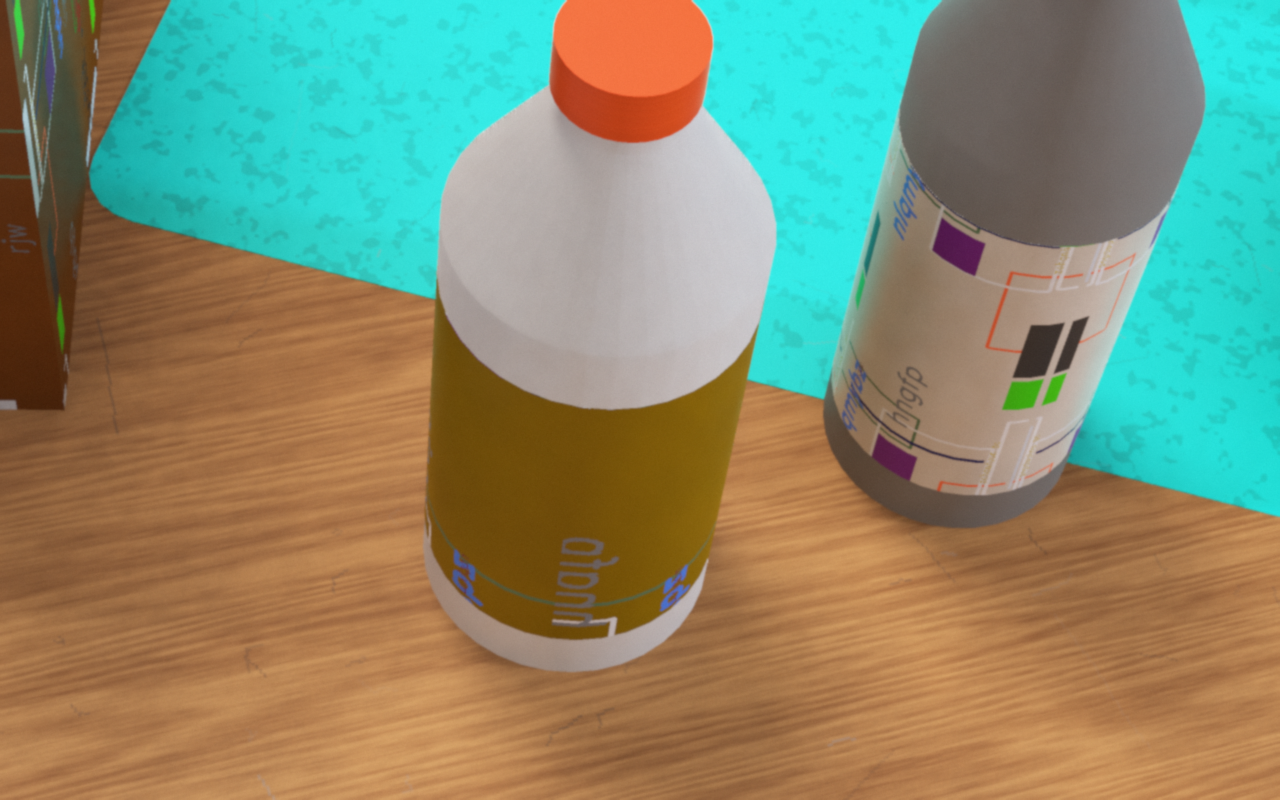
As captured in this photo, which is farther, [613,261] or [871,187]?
[871,187]

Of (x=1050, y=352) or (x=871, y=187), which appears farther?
(x=871, y=187)

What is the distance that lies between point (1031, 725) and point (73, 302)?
0.847ft

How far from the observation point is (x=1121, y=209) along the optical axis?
0.559 metres

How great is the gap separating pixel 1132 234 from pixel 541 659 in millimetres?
167

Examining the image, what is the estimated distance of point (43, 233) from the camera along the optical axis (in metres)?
0.602

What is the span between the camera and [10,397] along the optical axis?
0.645 m

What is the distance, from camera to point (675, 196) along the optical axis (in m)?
0.511

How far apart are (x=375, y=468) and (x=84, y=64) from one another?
0.437ft

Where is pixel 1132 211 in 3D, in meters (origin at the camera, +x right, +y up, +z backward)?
(0.104, 0.040, -0.562)

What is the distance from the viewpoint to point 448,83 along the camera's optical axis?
72.4cm

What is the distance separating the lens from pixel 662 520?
1.896ft

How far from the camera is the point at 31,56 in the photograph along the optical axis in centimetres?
57.6

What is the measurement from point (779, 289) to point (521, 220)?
0.187 metres

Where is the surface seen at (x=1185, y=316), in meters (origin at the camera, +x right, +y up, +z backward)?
(0.144, 0.022, -0.701)

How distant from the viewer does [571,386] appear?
530 millimetres

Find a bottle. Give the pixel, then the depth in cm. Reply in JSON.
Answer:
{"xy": [592, 345], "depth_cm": 52.0}
